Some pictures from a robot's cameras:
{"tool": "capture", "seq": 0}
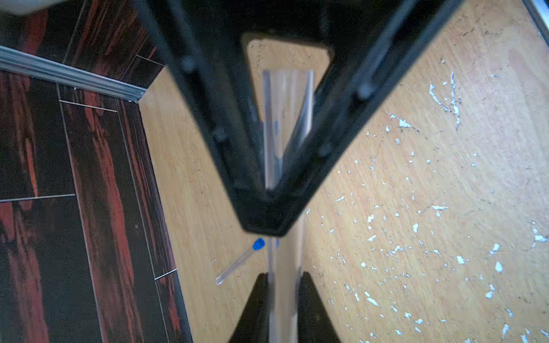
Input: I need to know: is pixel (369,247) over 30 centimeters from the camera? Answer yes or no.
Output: no
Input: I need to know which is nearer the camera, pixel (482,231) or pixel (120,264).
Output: pixel (482,231)
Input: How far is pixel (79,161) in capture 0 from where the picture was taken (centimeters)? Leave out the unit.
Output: 44.3
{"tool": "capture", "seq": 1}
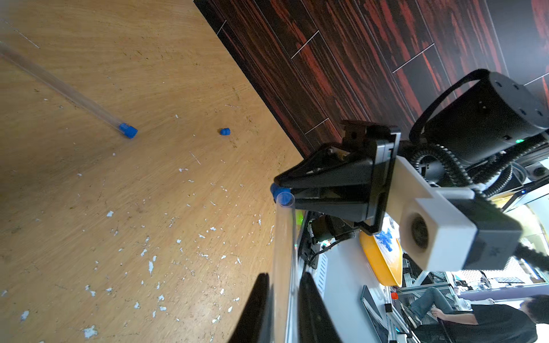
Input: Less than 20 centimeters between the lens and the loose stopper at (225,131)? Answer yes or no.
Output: no
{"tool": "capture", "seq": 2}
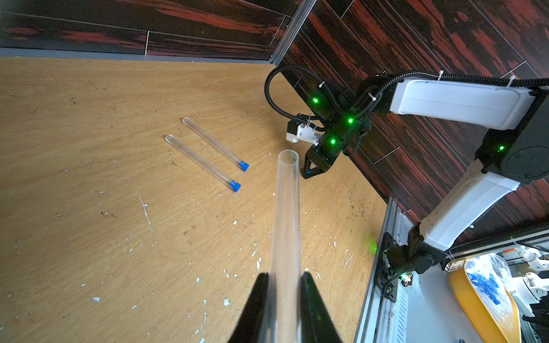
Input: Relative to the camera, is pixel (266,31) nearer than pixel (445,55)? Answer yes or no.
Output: no
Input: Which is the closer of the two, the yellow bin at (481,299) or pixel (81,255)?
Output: pixel (81,255)
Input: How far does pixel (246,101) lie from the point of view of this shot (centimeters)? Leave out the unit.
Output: 56.5
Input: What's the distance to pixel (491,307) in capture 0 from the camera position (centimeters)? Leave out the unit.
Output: 19.8
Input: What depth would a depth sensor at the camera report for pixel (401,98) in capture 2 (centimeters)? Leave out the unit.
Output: 33.8
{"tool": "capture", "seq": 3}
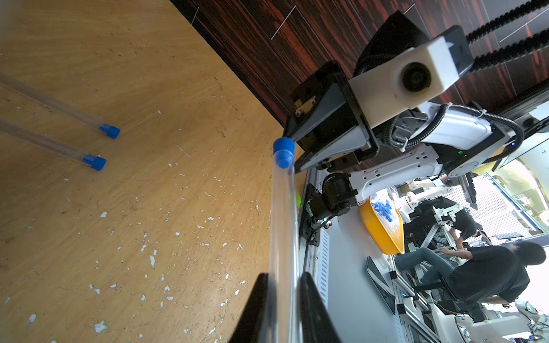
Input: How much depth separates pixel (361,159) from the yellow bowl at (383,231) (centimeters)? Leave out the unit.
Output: 57.1
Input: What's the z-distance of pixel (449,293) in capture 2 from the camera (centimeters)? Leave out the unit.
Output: 68.7
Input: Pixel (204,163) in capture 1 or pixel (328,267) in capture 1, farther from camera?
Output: pixel (328,267) in capture 1
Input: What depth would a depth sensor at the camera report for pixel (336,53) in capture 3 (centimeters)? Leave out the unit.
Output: 60.1
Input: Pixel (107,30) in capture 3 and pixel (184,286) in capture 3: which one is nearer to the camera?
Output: pixel (184,286) in capture 3
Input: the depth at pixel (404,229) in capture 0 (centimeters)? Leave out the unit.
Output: 23.5
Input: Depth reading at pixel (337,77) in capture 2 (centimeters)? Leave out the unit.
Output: 71.8
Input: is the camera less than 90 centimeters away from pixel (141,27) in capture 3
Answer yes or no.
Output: yes
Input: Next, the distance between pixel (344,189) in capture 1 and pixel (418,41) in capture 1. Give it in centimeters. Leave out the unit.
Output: 59.7
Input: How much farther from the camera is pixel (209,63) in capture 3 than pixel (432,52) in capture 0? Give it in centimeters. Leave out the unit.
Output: 36.8
